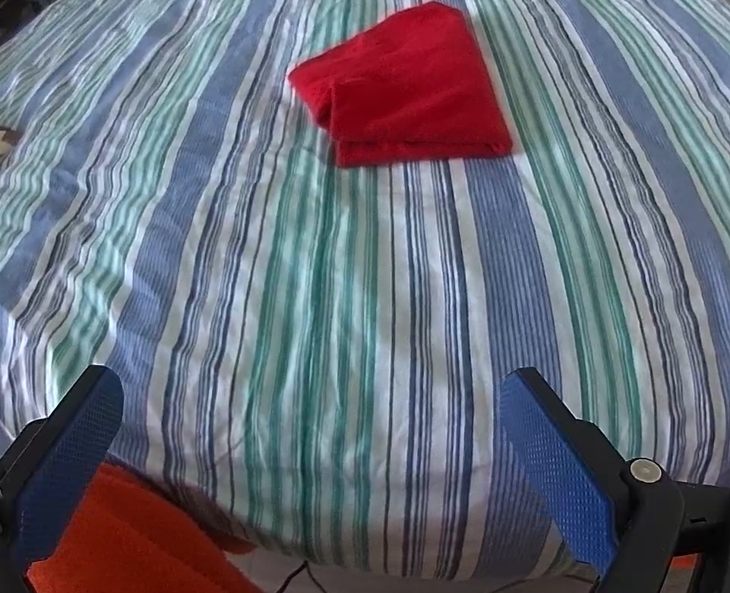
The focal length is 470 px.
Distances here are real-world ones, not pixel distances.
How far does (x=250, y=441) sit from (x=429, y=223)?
23.4 cm

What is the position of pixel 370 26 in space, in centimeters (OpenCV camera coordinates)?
(1.6, -38.2, 58.9)

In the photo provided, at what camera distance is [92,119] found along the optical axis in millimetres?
561

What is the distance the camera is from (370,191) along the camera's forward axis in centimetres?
43.6

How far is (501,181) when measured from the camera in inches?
16.64

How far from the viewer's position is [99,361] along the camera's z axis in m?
0.36

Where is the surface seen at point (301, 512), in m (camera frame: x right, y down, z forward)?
(-0.044, 0.166, 0.330)

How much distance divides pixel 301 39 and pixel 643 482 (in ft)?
2.20

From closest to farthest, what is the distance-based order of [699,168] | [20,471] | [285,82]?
[20,471] → [699,168] → [285,82]

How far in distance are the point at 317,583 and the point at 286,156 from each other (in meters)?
0.63

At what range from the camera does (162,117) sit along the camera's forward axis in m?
0.53

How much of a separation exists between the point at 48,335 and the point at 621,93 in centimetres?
68.3

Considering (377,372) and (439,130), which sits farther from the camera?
(439,130)

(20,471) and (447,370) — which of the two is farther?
(447,370)

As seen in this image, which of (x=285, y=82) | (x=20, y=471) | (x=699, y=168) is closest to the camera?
(x=20, y=471)

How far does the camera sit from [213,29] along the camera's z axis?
658 mm

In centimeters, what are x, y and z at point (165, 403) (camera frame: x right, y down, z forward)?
(-15.7, 8.9, 34.5)

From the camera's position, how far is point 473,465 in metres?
0.31

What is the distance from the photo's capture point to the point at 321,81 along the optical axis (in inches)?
18.91

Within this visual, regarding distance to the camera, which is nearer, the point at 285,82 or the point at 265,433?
the point at 265,433

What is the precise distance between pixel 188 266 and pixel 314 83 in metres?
0.25

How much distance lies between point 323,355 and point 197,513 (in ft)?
0.56

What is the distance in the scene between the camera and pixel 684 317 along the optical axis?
0.33 metres
